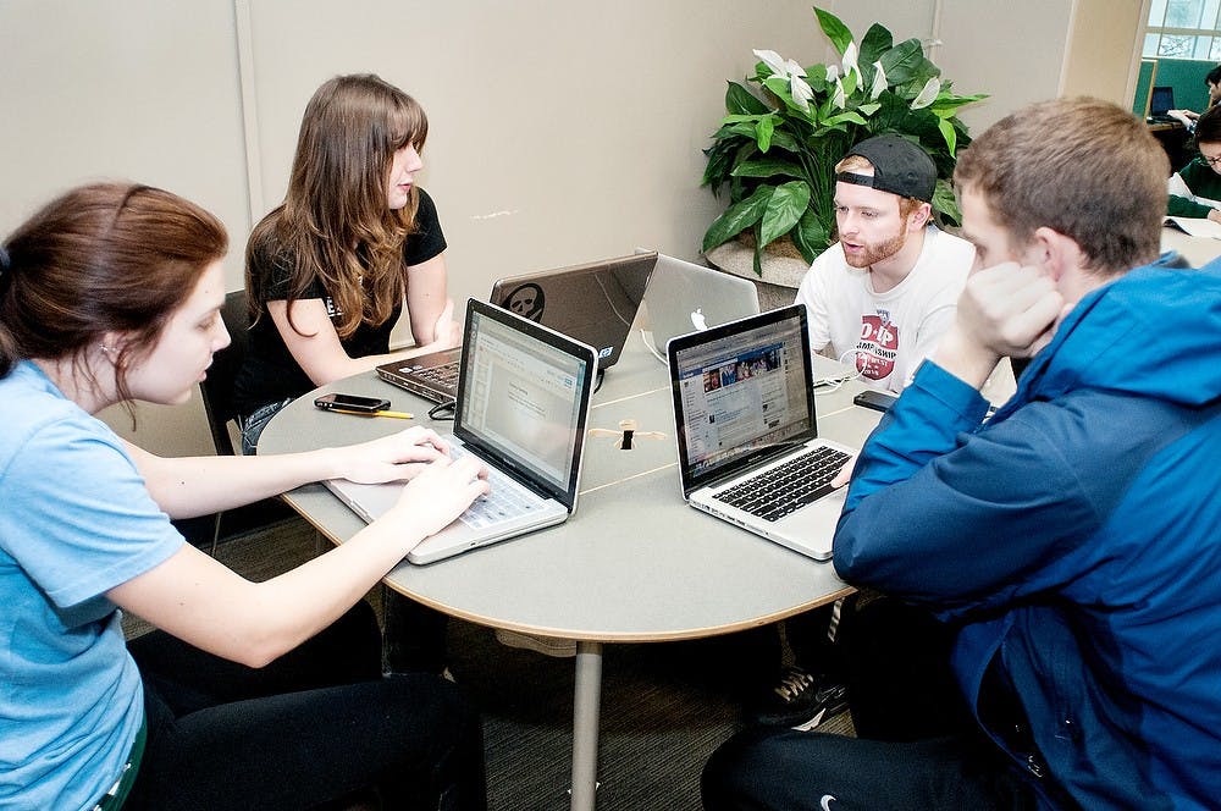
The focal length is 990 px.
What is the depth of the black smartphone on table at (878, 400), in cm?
209.0
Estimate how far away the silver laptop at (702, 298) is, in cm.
218.2
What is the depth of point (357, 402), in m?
2.037
